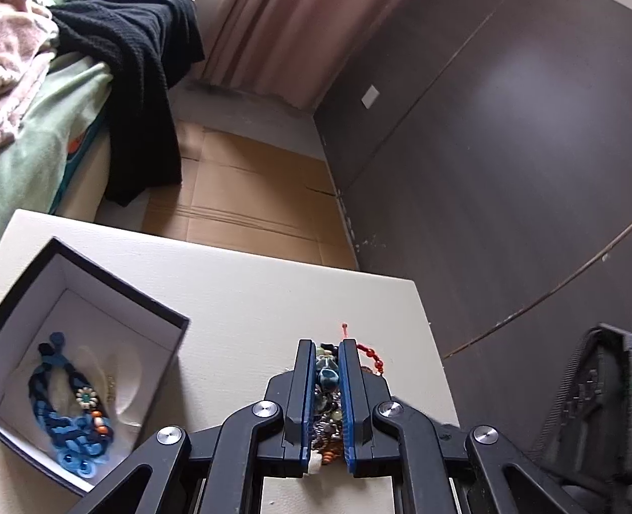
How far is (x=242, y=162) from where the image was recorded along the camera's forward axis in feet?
3.505

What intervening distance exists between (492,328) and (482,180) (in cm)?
34.9

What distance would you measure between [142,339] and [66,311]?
0.203 ft

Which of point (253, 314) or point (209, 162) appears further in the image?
point (209, 162)

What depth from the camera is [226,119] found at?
1.193 meters

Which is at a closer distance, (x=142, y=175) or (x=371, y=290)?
(x=371, y=290)

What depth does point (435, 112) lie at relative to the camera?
817 millimetres

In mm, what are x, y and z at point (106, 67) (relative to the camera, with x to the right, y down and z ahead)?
(-350, -318, 358)

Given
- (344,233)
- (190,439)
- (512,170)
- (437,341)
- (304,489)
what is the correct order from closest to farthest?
(190,439), (304,489), (512,170), (437,341), (344,233)

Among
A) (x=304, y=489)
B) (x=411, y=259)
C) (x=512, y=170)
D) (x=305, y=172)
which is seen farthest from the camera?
(x=305, y=172)

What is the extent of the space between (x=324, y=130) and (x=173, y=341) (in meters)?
1.439

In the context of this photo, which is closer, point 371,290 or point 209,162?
point 371,290

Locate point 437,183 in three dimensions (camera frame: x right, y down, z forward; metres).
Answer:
(0.327, -0.202, 0.784)

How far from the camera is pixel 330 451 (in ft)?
0.604

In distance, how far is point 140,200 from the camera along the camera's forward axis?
762 millimetres

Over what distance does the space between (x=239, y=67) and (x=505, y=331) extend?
4.667ft

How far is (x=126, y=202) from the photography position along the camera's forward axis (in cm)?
72.4

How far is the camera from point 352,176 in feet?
3.792

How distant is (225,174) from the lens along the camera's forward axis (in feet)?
3.248

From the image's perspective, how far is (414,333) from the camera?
31.4cm

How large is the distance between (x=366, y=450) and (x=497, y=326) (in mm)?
630

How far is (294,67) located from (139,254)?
1.390 meters

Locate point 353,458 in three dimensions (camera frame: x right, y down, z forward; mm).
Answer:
(9, 50, 65)
